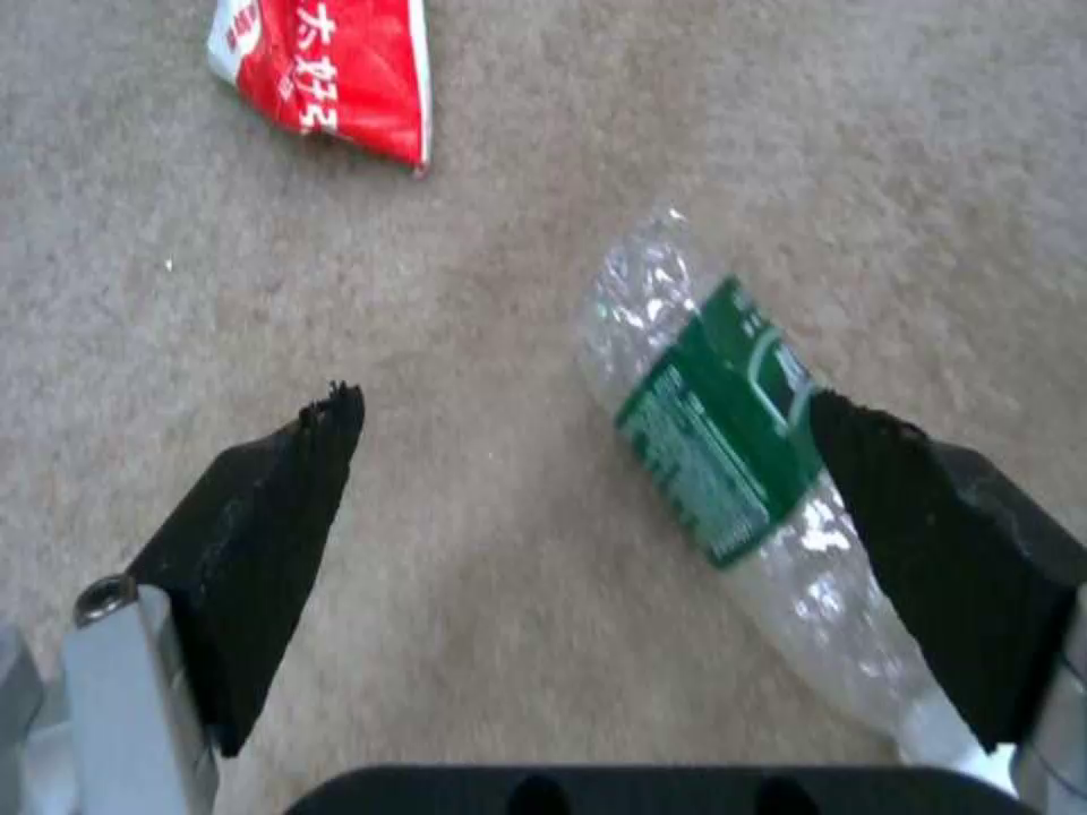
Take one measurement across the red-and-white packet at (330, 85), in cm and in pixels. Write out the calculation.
True size ≈ 8.4 cm
Edge pixels: (233, 85), (431, 85)
Size in the image = 431 − 233 = 198 px
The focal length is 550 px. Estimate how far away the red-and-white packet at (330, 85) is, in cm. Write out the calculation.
Distance = focal length × true size ÷ size in the image = 550 × 8.4 ÷ 198 = 23.3 cm
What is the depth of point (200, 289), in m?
0.239
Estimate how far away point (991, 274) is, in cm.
24.5
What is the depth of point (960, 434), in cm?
22.8
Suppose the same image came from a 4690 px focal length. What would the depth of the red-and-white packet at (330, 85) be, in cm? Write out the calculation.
Distance = focal length × true size ÷ size in the image = 4690 × 8.4 ÷ 198 = 199.0 cm
